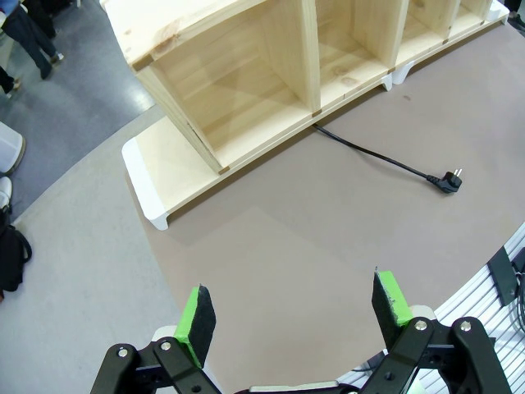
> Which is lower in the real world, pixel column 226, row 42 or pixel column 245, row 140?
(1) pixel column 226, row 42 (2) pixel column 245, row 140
2
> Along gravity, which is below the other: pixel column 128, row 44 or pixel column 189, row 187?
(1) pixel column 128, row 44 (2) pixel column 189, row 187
2
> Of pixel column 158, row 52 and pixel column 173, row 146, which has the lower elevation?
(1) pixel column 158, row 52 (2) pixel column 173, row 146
2
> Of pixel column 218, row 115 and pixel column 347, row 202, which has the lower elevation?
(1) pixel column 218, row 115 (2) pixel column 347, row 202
2
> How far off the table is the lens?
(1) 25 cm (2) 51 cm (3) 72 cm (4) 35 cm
2
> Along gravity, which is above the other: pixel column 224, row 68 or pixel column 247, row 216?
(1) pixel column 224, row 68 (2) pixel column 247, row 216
1
